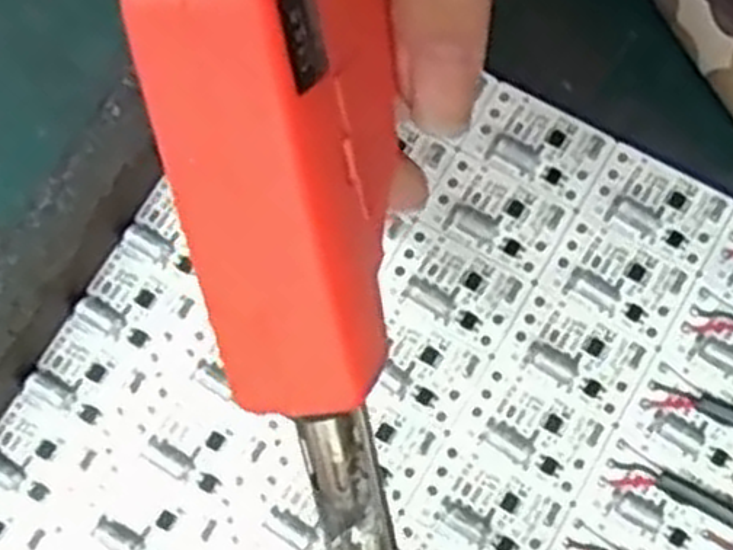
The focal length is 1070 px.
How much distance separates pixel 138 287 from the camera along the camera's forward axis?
319mm

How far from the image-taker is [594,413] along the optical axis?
0.972 ft

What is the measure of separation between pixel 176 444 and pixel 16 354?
5.0cm

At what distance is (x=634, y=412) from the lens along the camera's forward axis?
0.967 feet

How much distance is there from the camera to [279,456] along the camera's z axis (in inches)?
11.75

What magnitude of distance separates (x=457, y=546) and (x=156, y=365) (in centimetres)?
10.0

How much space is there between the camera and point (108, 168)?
0.314 meters

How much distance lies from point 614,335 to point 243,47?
0.166 m

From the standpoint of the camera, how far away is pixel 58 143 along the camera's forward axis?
1.126ft

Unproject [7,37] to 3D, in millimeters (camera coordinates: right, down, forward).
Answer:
(-110, -72, 351)

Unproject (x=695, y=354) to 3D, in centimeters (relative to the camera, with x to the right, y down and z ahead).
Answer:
(9.4, 2.3, 29.8)

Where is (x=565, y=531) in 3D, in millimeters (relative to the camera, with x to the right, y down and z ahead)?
(55, 71, 286)

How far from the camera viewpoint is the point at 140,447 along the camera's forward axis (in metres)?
0.303

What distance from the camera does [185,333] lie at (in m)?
0.314

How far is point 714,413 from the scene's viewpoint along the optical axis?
0.958 ft
